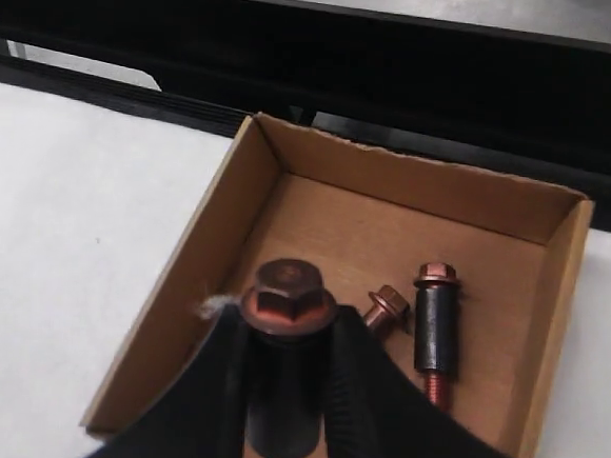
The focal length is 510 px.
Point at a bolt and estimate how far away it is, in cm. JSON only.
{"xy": [389, 312], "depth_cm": 23.0}
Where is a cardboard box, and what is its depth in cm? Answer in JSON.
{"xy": [368, 212], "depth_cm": 26.9}
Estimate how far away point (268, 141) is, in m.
0.261
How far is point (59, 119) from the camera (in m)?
0.355
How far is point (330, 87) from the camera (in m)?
0.313
